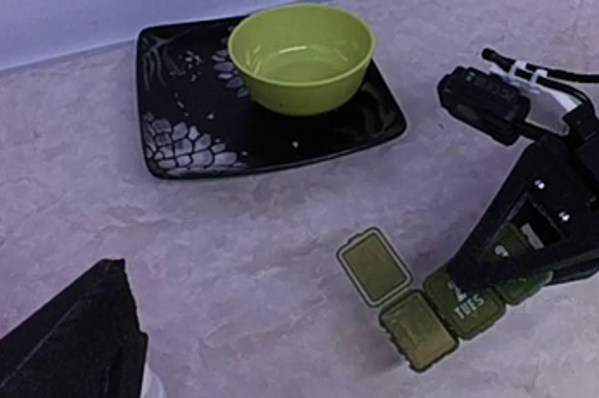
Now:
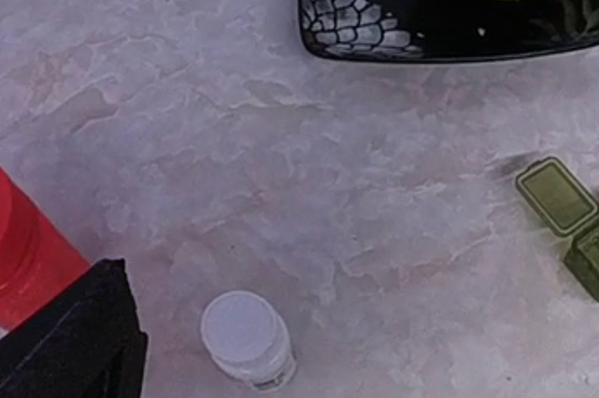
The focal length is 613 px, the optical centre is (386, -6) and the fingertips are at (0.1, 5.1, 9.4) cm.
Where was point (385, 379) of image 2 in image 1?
out of view
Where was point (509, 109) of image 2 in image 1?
[327, 202]
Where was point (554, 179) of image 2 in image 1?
[374, 247]
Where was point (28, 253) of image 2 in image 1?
out of view
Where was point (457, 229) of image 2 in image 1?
[294, 300]
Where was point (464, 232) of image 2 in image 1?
[300, 302]
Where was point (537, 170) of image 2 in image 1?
[358, 242]
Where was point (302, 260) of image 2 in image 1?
[171, 339]
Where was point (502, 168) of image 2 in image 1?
[325, 248]
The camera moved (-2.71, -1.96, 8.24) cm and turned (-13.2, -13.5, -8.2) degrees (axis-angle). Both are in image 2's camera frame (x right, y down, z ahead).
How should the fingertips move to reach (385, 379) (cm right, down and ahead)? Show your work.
Match in image 1: out of view, so can't triangulate
Depth ≈ 23.3 cm
Right of the camera ≈ -0.1 cm
Down from the camera ≈ 17.0 cm
From the fingertips = (right, down, depth) - fingertips = (-0.1, 17.0, 23.3) - (0.1, 5.1, 9.4) = (-0.2, 11.9, 13.9) cm
Would the fingertips close on that exact spot? no
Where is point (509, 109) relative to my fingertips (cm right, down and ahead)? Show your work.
Match in image 1: (327, 202)
Lens distortion: too large to triangulate
Depth ≈ 34.5 cm
Right of the camera ≈ 7.1 cm
Down from the camera ≈ 6.7 cm
From the fingertips = (right, down, depth) - fingertips = (7.1, 6.7, 34.5) - (0.1, 5.1, 9.4) = (7.0, 1.6, 25.1) cm
Would the fingertips close on that exact spot? no
